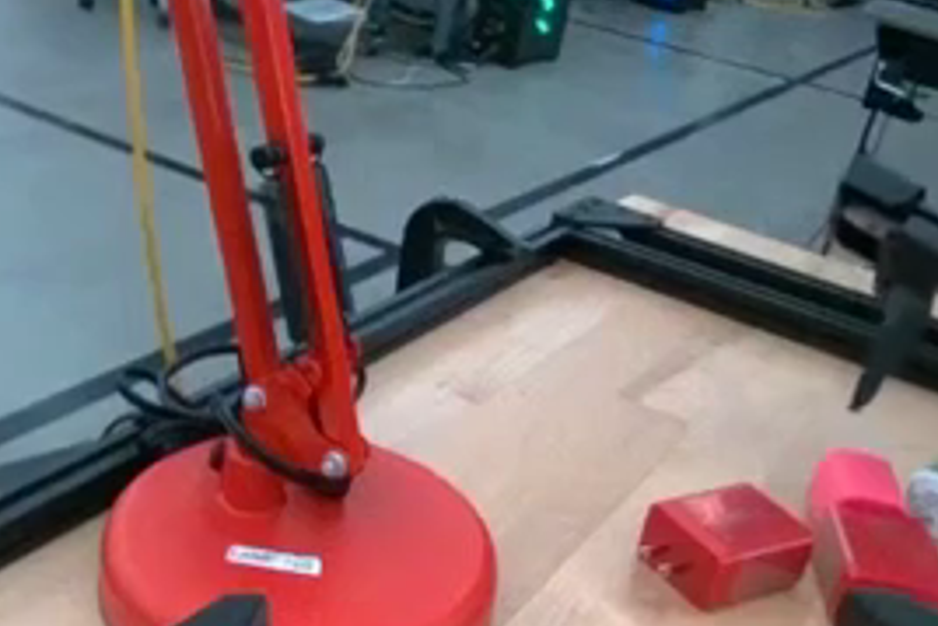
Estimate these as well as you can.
the red plug block at pixel column 726, row 543 width across = 2.6 inches.
